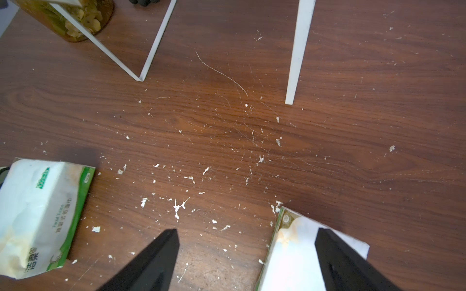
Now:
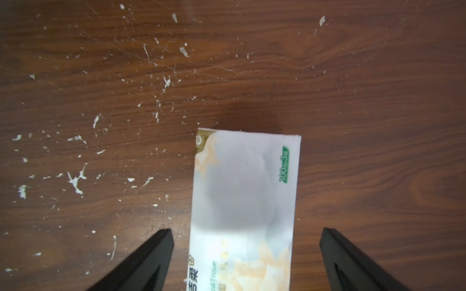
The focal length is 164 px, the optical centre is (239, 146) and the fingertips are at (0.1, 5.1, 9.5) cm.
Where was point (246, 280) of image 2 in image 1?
out of view
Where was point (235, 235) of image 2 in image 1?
out of view
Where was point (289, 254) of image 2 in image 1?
out of view
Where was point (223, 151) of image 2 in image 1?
[304, 235]
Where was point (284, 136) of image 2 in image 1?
[354, 239]
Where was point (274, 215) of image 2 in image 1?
out of view
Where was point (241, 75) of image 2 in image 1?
[317, 170]
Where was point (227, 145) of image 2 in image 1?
[308, 231]
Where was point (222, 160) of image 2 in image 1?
[301, 242]
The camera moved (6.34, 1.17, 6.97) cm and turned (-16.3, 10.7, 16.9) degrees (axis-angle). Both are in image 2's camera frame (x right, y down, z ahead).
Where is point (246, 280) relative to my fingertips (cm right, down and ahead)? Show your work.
Same point in image 1: out of view, so can't triangulate
Estimated depth ≈ 13.2 cm
Right of the camera ≈ 0.6 cm
Down from the camera ≈ 10.1 cm
From the fingertips = (right, down, depth) - fingertips = (0.6, 10.1, 13.2) - (0.1, 5.1, 9.5) = (0.5, 5.0, 3.7) cm
Is that point where the fingertips would close? no
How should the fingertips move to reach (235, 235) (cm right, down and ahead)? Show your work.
Same point in image 1: out of view, so can't triangulate
Estimated depth ≈ 13.3 cm
Right of the camera ≈ -0.3 cm
Down from the camera ≈ 6.8 cm
From the fingertips = (right, down, depth) - fingertips = (-0.3, 6.8, 13.3) - (0.1, 5.1, 9.5) = (-0.4, 1.7, 3.8) cm
Is that point where the fingertips would close? no
